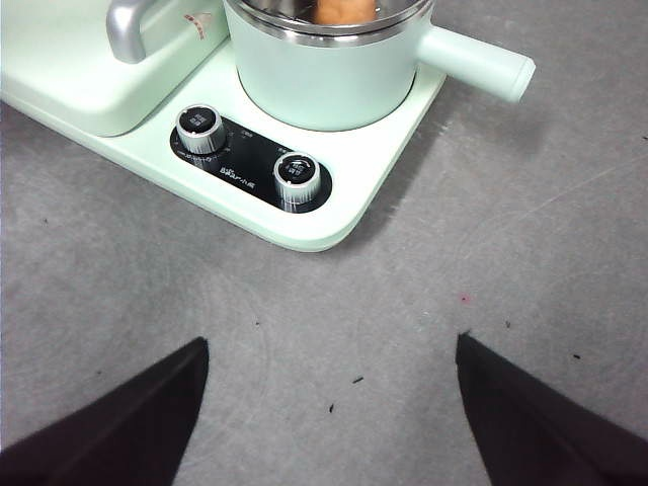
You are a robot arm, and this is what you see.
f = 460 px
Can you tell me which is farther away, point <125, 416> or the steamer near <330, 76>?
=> The steamer near <330, 76>.
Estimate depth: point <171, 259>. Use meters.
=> 0.368 meters.
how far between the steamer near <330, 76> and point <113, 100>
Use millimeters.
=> 160 millimeters.
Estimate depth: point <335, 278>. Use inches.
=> 14.4 inches.
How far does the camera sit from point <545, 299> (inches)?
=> 14.3 inches.
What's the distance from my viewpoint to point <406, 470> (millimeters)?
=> 302 millimeters.
